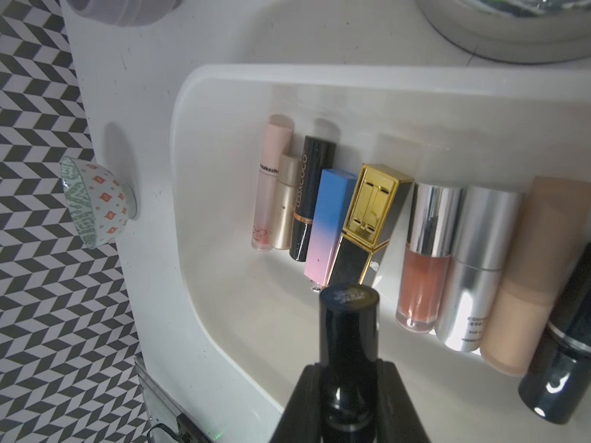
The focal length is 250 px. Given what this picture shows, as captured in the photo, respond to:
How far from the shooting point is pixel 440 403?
13.6 centimetres

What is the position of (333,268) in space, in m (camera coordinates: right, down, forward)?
(0.026, 0.029, 0.160)

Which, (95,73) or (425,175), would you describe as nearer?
(425,175)

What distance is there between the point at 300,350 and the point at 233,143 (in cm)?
14.5

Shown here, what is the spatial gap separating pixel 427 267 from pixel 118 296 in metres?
0.64

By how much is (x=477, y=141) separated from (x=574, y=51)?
4.2 centimetres

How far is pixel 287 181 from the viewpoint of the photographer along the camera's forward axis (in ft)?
0.58

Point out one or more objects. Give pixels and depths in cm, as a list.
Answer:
- black lipstick (347, 325): 7.1 cm
- white storage box (206, 114): 16.4 cm

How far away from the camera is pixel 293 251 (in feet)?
0.60

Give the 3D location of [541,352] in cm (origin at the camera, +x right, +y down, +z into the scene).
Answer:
(11.2, 5.6, 9.4)

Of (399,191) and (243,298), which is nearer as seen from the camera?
(399,191)

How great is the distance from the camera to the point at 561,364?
0.09 meters

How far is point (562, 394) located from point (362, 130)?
0.15m

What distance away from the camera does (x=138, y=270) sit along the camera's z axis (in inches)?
17.94

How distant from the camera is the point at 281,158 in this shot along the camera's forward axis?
17.7 centimetres

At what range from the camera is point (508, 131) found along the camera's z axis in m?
0.10

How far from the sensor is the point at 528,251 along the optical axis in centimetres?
9.2

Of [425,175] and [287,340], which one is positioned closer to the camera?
[425,175]
